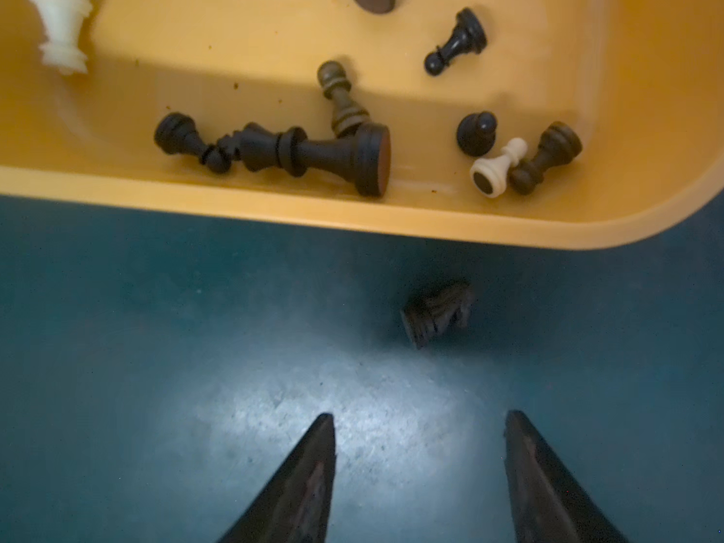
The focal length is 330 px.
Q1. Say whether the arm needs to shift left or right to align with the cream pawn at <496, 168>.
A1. right

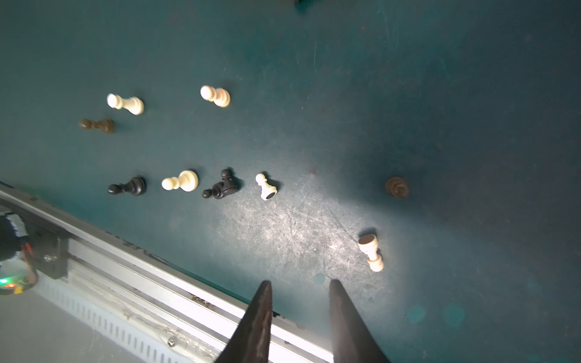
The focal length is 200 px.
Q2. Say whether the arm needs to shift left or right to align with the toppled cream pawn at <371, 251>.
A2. right

